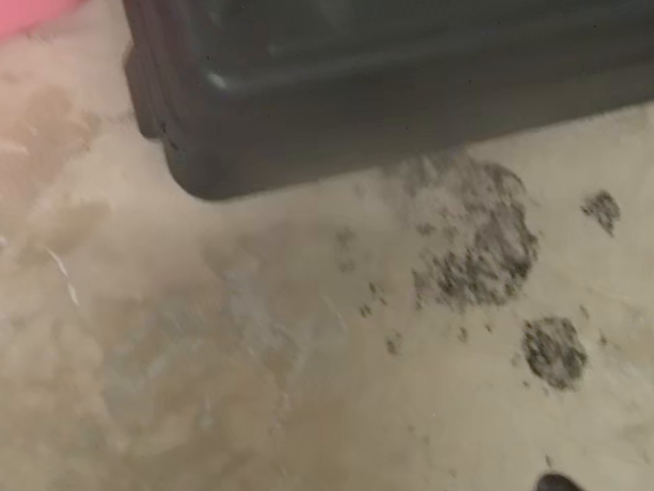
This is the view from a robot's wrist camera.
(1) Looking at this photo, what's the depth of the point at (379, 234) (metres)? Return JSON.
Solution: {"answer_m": 0.218}
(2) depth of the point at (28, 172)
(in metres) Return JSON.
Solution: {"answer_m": 0.189}
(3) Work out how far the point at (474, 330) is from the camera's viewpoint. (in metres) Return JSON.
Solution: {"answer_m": 0.219}
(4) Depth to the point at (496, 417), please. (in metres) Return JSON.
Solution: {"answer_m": 0.213}
